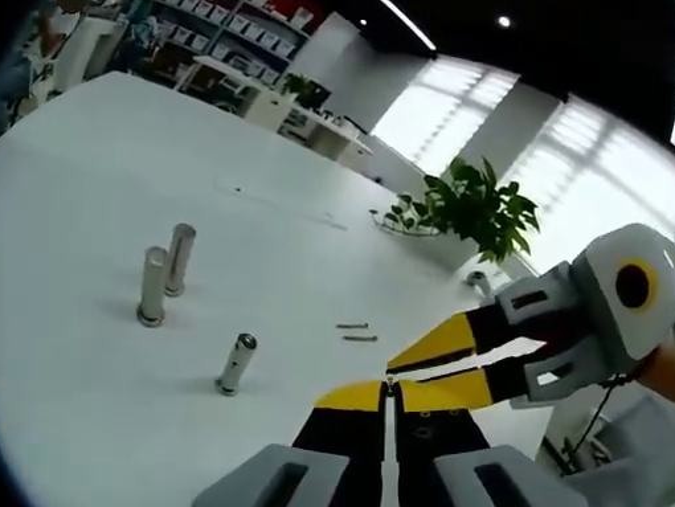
**Need depth of the point at <318, 95> from the camera. Answer in centimetres. Roughly is fine.**
342cm.

**which one closer to camera, the point at <514, 426> or the point at <552, 249>?**
The point at <514, 426>.

**Less than 20cm from the camera: is that where the point at <522, 396> is?**
Yes.

**Find the distance between the point at <318, 95> and the point at <335, 221>. Answer in centimetres. Roughly is fine.**
351cm.

**What's the straight distance from the point at <552, 249> over to the point at <514, 426> (centimetres)? Roughly is fine.**
226cm.

**Tell me the distance from the viewpoint to the point at <354, 163>. Answer in centimetres. Roughly is fine.**
350cm.

